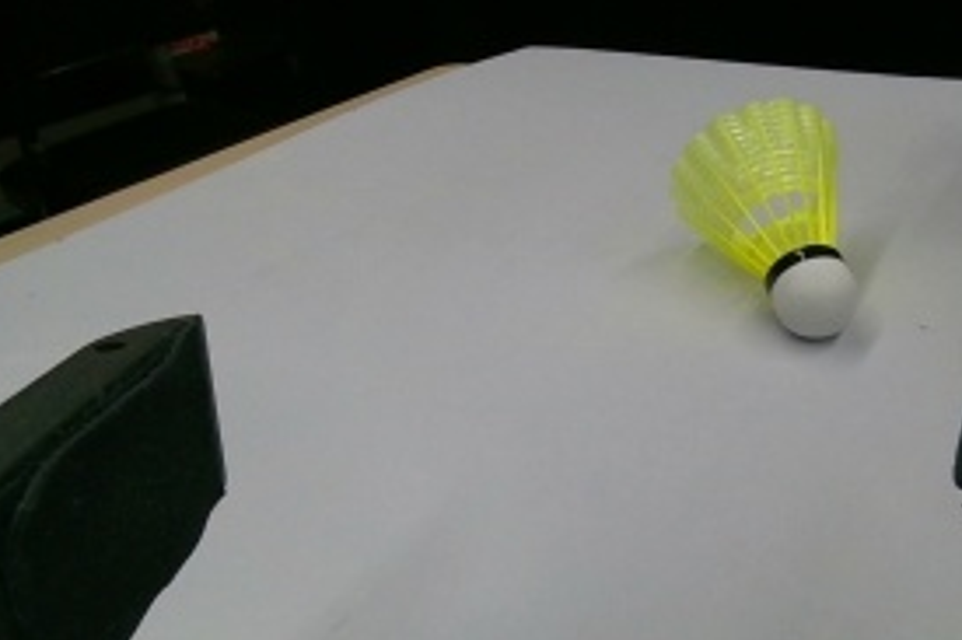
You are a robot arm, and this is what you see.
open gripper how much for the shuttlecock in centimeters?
5.0
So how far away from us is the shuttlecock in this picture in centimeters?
26.3
